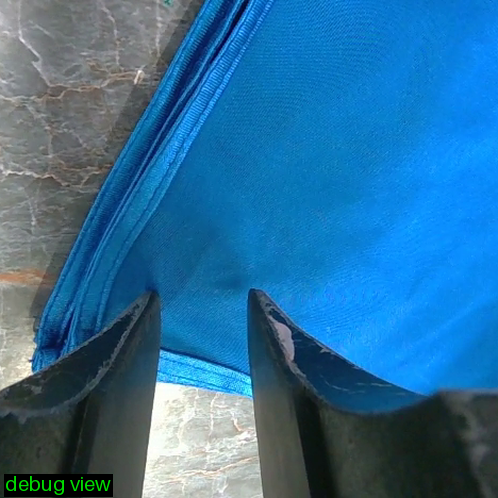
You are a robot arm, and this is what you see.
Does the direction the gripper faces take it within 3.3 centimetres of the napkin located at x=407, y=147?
No

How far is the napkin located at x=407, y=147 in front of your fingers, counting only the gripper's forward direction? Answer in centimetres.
4.0 centimetres

